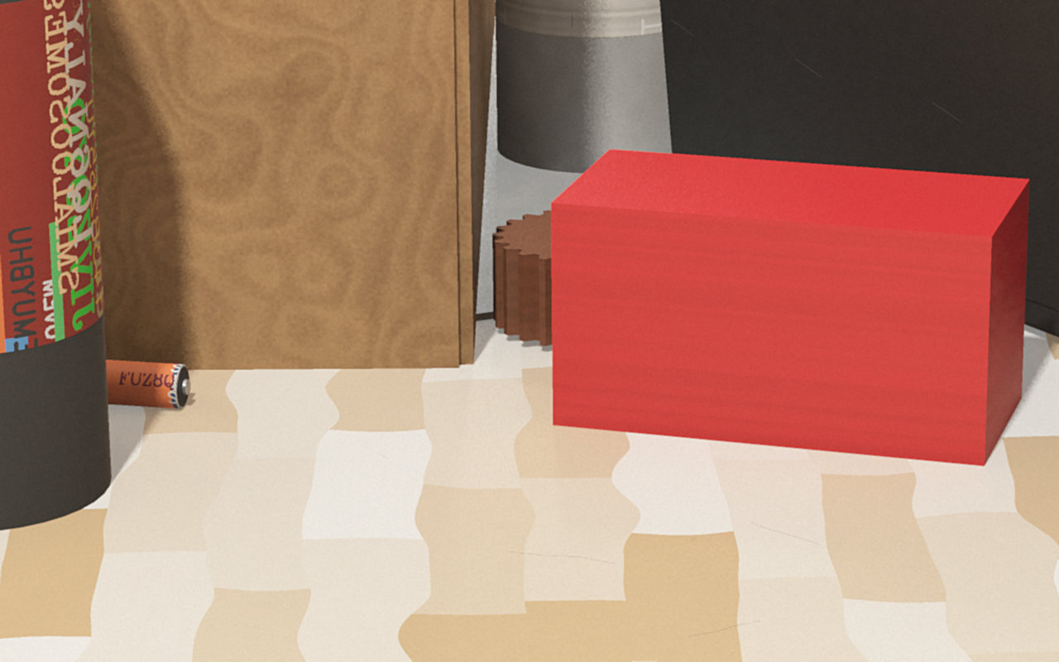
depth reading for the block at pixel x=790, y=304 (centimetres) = 81.7
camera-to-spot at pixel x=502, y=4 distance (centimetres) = 104.5
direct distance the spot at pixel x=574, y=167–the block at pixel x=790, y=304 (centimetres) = 23.4
